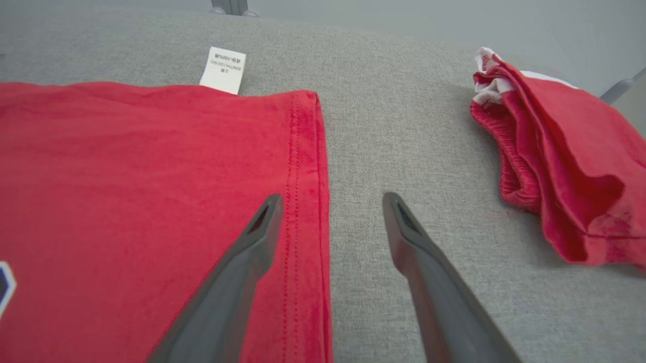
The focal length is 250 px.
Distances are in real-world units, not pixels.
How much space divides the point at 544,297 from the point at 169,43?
330mm

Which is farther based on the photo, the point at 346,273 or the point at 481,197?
the point at 481,197

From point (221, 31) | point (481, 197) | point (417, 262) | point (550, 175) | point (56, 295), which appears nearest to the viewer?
point (417, 262)

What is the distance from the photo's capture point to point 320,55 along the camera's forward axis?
23.3cm

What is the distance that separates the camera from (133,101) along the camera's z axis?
0.541 feet

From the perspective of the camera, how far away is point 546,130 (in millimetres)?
144

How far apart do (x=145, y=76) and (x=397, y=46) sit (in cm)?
23.7

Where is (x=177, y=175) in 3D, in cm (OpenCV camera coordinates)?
(-8.2, -0.2, 14.1)

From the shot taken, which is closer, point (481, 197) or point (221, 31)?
point (481, 197)

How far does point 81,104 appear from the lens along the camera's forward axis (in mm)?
159

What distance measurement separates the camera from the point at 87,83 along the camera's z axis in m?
0.17

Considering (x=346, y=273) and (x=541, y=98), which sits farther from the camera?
(x=541, y=98)

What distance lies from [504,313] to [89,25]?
0.40m

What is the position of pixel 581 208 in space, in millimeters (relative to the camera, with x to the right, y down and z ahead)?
(139, 16, 128)

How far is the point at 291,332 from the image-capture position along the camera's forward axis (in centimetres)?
11.1

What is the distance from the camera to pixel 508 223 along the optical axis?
15.8 cm

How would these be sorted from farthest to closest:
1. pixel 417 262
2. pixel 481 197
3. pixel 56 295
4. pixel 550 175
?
pixel 481 197 > pixel 550 175 > pixel 56 295 > pixel 417 262

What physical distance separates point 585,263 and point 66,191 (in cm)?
27.6

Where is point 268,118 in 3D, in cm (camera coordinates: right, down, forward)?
(-3.6, -4.2, 17.0)

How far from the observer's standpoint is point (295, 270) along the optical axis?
124 millimetres

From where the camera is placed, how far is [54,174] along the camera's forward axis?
0.13 metres

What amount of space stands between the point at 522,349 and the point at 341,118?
0.564ft

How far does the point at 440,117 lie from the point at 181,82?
20.4 centimetres
